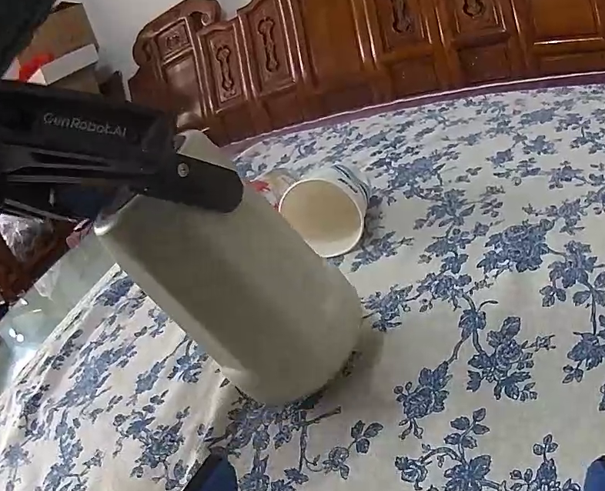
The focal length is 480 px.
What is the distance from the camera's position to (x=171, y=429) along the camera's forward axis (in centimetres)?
29.4

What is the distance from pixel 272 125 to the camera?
170.8 centimetres

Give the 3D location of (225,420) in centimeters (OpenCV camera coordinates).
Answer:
(-5.1, 10.5, 27.8)

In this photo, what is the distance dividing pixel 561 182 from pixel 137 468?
39.9 cm

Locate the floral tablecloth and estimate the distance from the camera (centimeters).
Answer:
[568, 433], 17.1 centimeters

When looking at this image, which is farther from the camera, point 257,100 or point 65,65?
point 65,65

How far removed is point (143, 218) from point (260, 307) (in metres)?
0.072

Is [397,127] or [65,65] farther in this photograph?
[65,65]

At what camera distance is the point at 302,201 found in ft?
1.298

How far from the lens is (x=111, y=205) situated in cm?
20.3

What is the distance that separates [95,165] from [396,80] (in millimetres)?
1392

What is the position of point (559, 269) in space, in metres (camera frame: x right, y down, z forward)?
(0.161, 0.011, 0.268)

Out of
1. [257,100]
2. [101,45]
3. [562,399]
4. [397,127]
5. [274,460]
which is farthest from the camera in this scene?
[101,45]

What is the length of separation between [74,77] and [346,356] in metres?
2.219

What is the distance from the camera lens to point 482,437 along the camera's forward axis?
0.625 feet

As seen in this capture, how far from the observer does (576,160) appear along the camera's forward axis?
1.287 feet

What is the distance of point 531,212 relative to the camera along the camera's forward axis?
34.3 centimetres

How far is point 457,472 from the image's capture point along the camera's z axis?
181 millimetres

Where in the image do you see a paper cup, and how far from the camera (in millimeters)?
[329, 202], 392 millimeters
